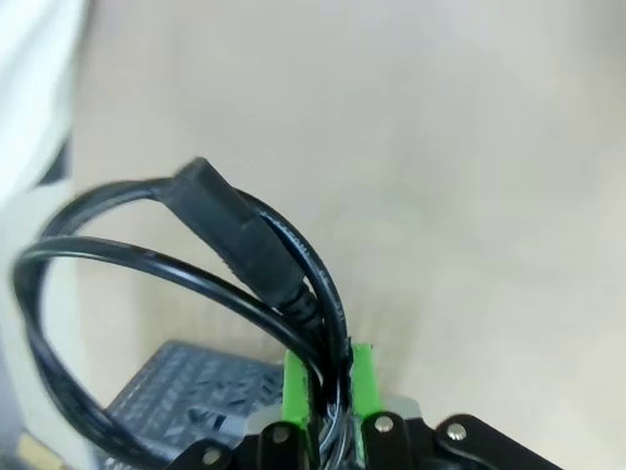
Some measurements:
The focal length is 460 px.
What distance separates the spot at [441, 89] from the camera in mm? Tell me briefly.
Answer:
About 281 mm from the camera.
distance from camera to the spot at [431, 329] in mm? Tell me briefly.
Answer:
Approximately 348 mm.
Can you estimate how far the spot at [289, 429] is from the spot at [431, 329] in mm? Tell me briefly.
Answer:
Somewhere around 265 mm.
Looking at this photo, what's the depth of the spot at [91, 289] in mm? Tell me briefly.
Answer:
About 393 mm.
